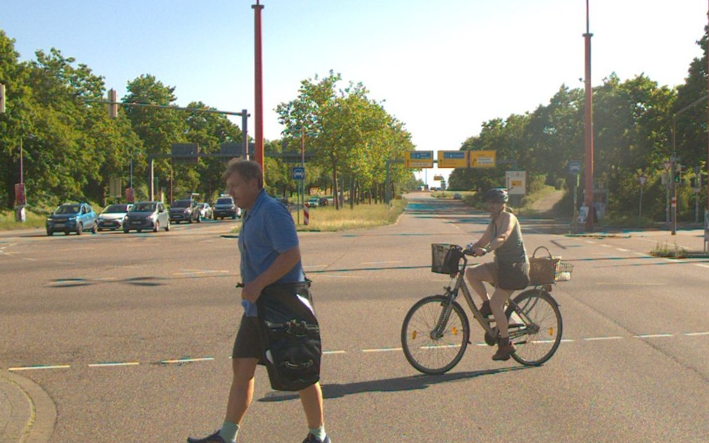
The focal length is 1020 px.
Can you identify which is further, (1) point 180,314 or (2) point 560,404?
(1) point 180,314

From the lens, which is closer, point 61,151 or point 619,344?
point 619,344

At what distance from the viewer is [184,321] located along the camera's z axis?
13428mm

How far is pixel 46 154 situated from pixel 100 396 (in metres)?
70.5

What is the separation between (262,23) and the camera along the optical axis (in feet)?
158

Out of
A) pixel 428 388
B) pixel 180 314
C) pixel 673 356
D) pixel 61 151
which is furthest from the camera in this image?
pixel 61 151

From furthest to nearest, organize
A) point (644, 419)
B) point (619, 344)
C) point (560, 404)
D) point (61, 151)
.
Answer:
point (61, 151)
point (619, 344)
point (560, 404)
point (644, 419)

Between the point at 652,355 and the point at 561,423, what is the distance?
11.5ft

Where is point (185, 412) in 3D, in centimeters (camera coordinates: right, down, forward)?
(-126, 137, 780)

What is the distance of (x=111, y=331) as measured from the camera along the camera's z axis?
12451 millimetres

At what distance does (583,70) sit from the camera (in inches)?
2139

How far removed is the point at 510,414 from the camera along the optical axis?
764 centimetres

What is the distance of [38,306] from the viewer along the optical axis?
15.2 metres

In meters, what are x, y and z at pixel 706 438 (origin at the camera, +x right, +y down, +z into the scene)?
(2.35, 1.38, 6.75)

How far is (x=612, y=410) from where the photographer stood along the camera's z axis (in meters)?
7.72

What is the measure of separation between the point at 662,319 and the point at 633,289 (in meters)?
4.48

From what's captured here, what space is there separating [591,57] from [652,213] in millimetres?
20847

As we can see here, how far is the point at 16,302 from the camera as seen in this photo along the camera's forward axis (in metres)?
15.9

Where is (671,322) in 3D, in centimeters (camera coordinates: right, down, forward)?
(418, 127, 1331)

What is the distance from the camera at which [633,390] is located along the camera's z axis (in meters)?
8.57

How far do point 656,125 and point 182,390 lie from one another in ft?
222

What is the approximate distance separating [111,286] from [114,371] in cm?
893
